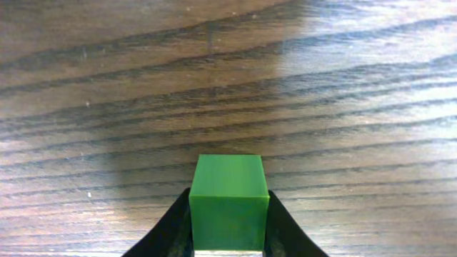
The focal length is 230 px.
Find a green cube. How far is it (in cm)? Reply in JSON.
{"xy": [229, 197], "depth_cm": 7.6}
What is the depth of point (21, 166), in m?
0.10
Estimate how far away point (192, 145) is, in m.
0.10
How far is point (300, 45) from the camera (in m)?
0.08
